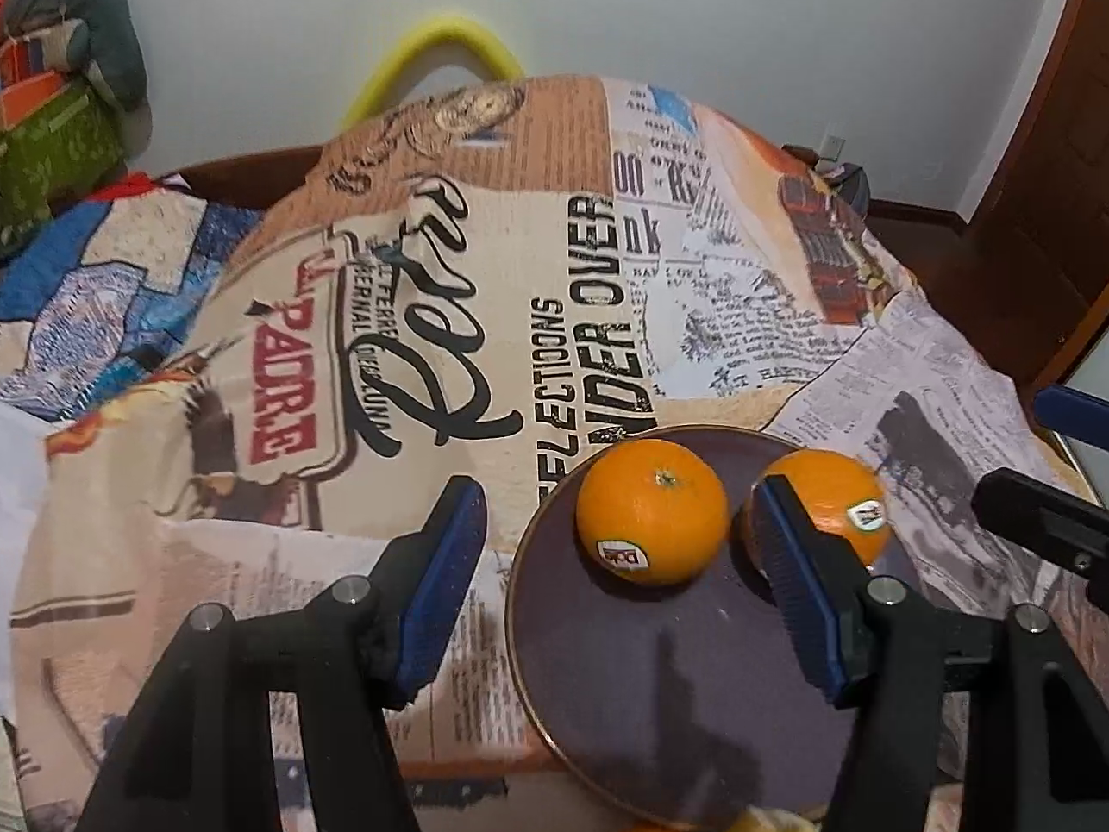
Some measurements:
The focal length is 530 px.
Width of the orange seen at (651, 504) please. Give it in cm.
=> 6.1 cm
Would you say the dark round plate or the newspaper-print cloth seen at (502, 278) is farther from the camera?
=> the newspaper-print cloth
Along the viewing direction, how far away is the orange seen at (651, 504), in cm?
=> 19.5 cm
